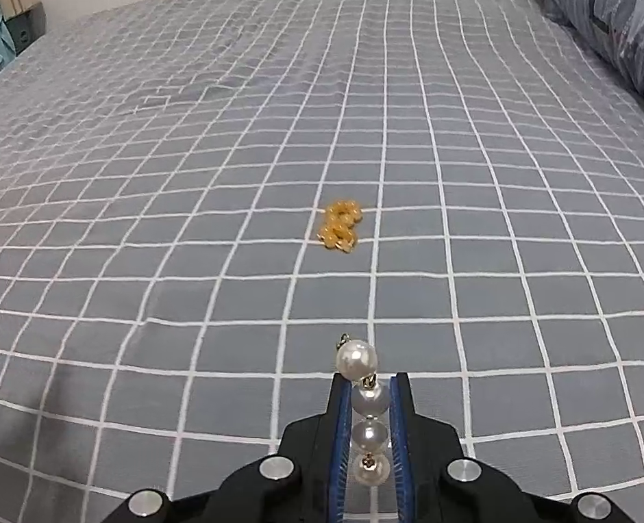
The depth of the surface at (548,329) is 0.225 m.
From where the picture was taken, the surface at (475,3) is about 0.773 m away.
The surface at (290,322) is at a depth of 0.244 m.
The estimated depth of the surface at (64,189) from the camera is 0.393 m.
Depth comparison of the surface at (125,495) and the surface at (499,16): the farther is the surface at (499,16).
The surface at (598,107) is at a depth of 0.492 m.
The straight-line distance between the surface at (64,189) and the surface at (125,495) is 0.344 m.
